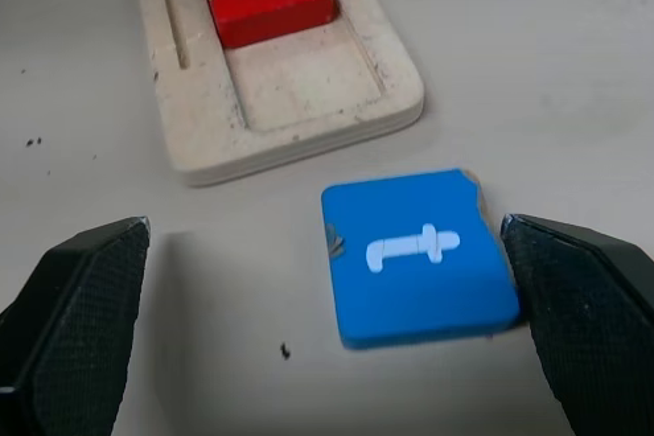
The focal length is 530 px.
The real width of the blue block at pixel column 419, row 270 is roughly 3.1 cm.
The distance from the blue block at pixel column 419, row 270 to the pale wooden tray at pixel column 266, row 105 is 5.3 cm.
Of the blue block at pixel column 419, row 270 and the pale wooden tray at pixel column 266, row 105, the more remote from the camera is the pale wooden tray.
